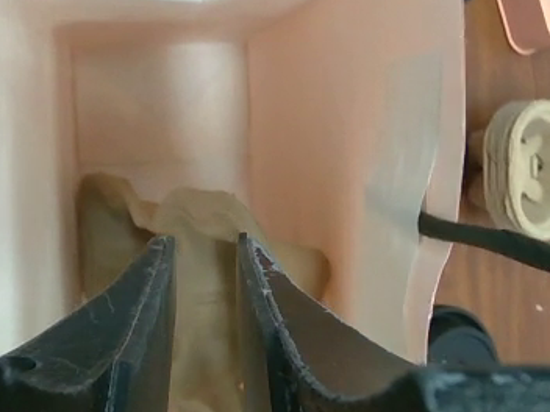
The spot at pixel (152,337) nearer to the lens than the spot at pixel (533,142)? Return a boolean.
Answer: true
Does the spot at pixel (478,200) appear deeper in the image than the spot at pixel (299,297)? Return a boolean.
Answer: true
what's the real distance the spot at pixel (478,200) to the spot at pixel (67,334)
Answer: 48.2 cm
